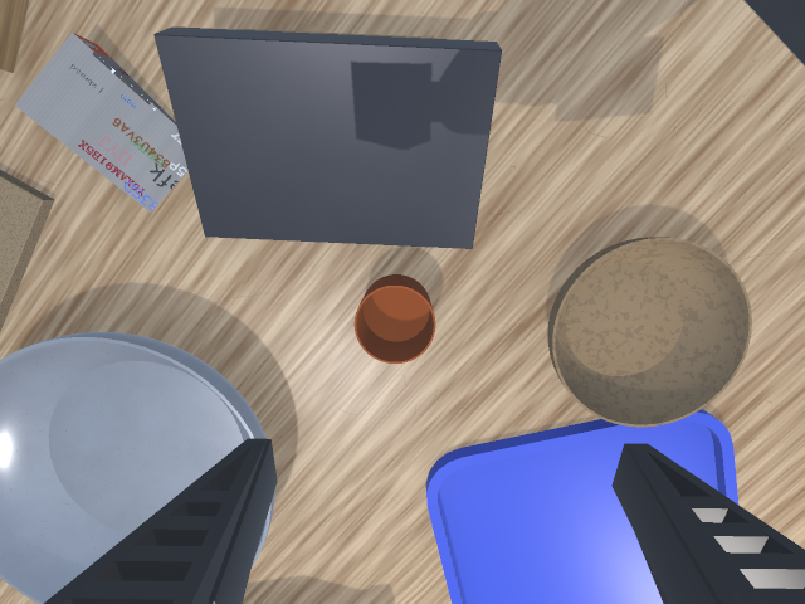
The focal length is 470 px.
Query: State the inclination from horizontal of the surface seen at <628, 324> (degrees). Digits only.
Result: 0
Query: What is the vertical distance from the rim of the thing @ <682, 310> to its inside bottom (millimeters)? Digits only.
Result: 36
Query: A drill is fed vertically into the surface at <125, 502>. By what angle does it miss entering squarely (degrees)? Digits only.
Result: 0
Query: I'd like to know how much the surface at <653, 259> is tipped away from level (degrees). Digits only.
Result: 40
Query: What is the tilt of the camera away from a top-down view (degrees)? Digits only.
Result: 13
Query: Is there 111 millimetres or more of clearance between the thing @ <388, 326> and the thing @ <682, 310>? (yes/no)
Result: no
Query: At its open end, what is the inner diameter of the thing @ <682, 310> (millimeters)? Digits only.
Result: 114
